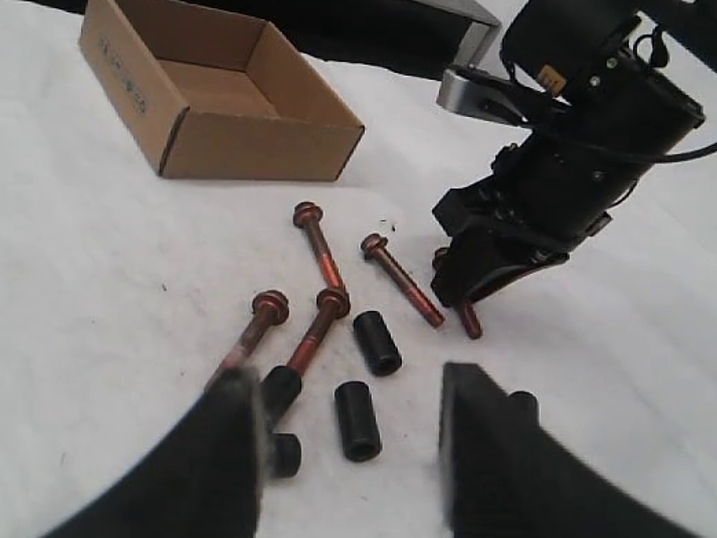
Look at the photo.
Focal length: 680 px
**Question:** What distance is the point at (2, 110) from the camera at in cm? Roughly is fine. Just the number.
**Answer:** 37

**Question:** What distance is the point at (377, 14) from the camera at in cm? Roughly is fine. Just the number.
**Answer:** 76

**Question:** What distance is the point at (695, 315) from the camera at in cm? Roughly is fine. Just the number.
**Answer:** 60

